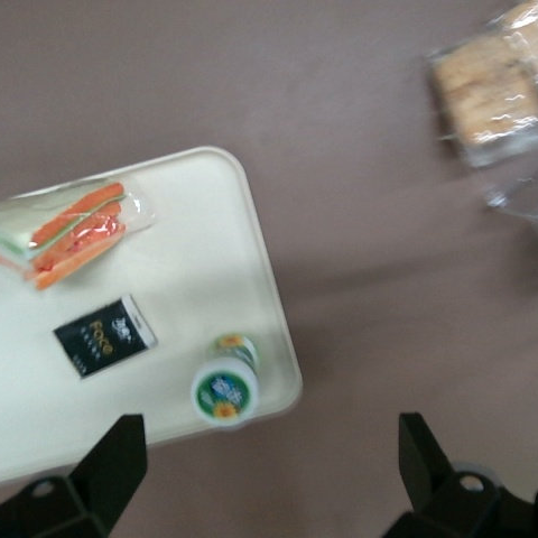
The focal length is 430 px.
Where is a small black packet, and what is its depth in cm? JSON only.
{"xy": [104, 336], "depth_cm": 39.6}
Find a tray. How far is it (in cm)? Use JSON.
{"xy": [20, 415], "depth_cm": 43.9}
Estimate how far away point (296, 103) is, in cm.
39.0
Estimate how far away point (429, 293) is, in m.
0.43
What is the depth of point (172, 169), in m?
0.40
